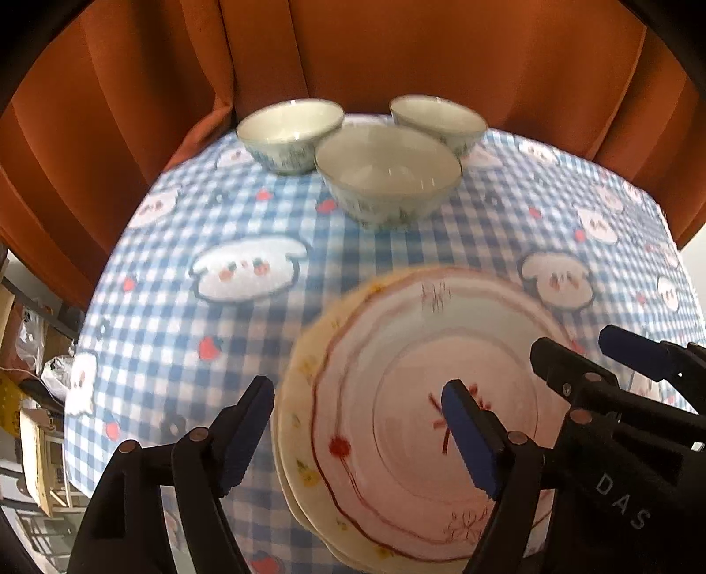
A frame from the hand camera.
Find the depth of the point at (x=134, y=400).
172 mm
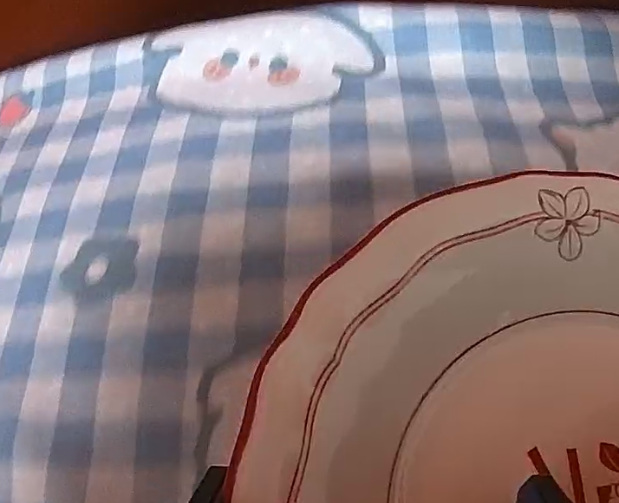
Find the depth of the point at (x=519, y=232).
130 mm
